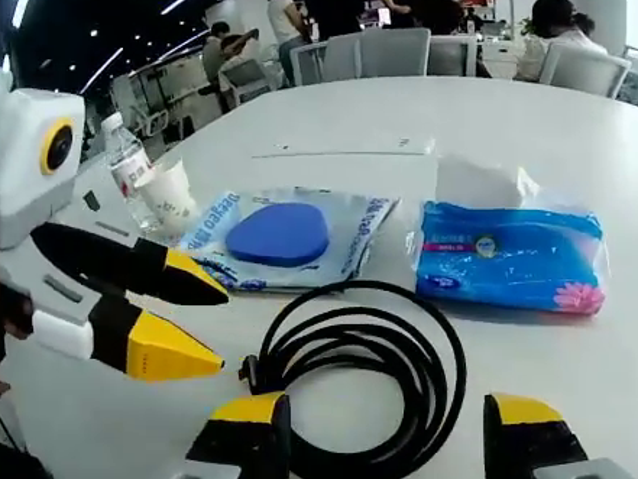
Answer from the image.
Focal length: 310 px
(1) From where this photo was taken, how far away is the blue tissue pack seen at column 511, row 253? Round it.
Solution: 7 in
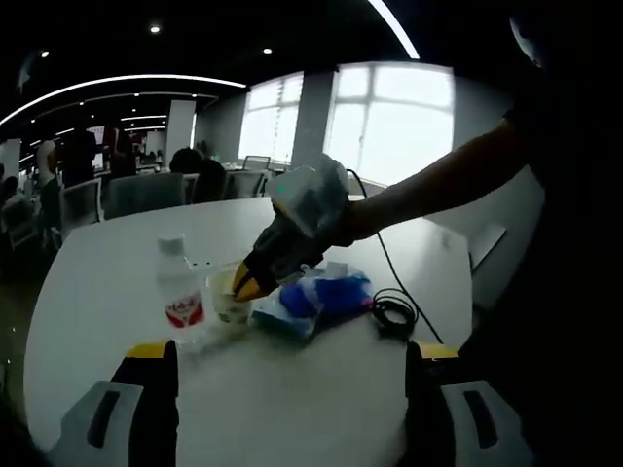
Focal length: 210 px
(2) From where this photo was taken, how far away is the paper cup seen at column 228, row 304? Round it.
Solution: 11 in
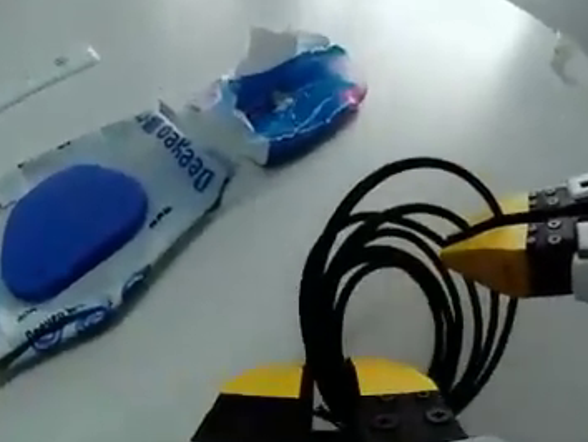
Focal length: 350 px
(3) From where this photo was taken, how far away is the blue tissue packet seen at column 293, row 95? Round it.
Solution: 11 in
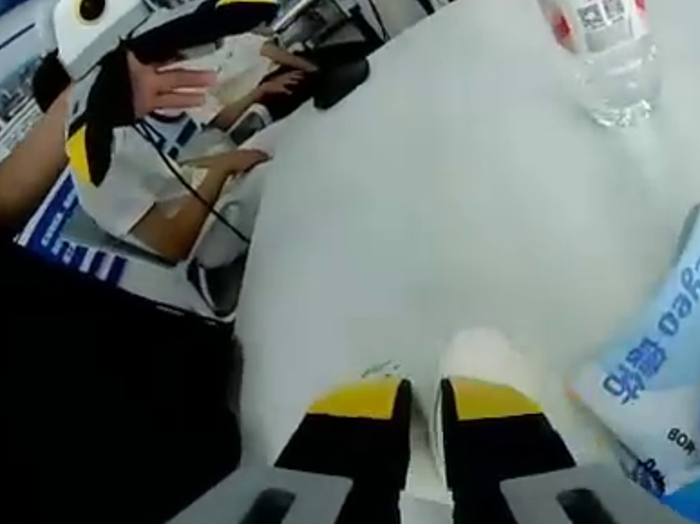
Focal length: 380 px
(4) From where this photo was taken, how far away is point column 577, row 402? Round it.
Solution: 6 in
